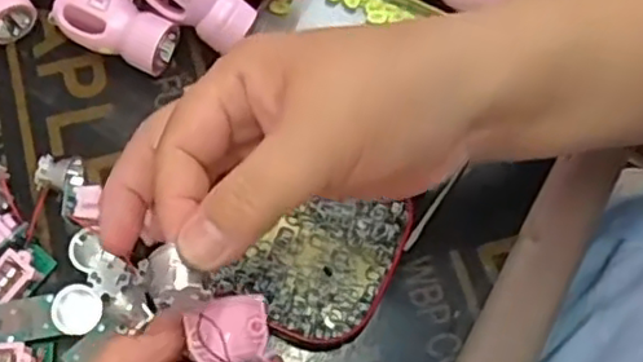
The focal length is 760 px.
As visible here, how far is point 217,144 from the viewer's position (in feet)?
0.89

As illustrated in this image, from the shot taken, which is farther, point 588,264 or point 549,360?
point 588,264

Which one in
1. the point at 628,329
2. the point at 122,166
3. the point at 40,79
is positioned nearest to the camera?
the point at 122,166

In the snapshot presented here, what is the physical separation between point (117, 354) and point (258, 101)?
10.1cm

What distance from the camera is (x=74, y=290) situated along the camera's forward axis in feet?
1.11

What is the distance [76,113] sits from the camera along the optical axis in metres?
0.40

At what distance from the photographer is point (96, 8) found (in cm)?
39.1

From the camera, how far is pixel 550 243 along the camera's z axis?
1.259 feet

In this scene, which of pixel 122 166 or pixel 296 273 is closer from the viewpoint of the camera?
pixel 122 166

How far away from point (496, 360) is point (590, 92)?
0.14 metres

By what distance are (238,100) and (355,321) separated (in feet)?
0.47

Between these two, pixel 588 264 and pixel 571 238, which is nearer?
pixel 571 238

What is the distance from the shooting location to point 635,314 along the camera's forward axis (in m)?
0.35

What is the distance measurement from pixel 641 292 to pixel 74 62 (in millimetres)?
307

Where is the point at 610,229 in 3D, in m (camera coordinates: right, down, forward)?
(0.160, 0.027, 0.442)

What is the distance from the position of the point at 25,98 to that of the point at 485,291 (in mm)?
260

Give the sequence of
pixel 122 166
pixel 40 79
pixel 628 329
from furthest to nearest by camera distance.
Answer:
1. pixel 40 79
2. pixel 628 329
3. pixel 122 166

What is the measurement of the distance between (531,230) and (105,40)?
0.24m

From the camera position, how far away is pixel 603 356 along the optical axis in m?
0.35

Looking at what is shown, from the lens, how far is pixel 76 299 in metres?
0.34

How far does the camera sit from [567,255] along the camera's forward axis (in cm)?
38.3

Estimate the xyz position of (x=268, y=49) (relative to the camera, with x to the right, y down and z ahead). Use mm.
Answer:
(-19, -45, 264)

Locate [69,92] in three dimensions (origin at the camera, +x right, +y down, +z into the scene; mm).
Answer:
(-137, -48, 403)
